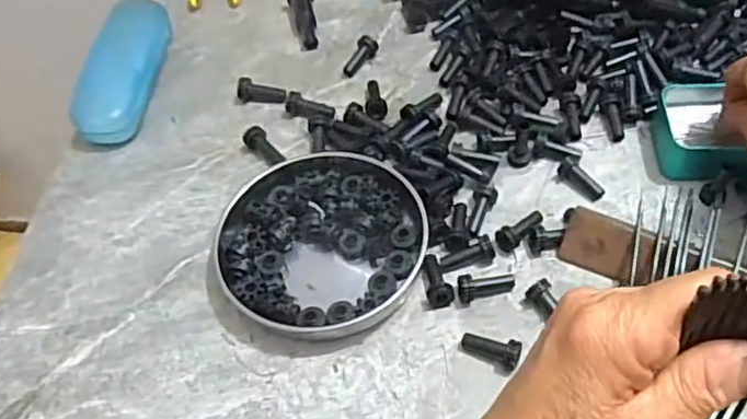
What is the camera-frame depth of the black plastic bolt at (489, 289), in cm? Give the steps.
Edges: (456, 289), (514, 288)
Actual span across the view: about 3.8 cm
Span in pixels = sqrt((514 - 456)^2 + (289 - 288)^2) = 58 px
Focal length: about 660 px
Distance = focal length * actual span / span in pixels = 660 * 3.8 / 58 = 43.2 cm
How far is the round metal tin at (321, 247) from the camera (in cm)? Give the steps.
Edges: (213, 247), (428, 247)
Actual span across the view: about 14.8 cm
Span in pixels = 428 - 213 = 215 px
Distance = focal length * actual span / span in pixels = 660 * 14.8 / 215 = 45.4 cm
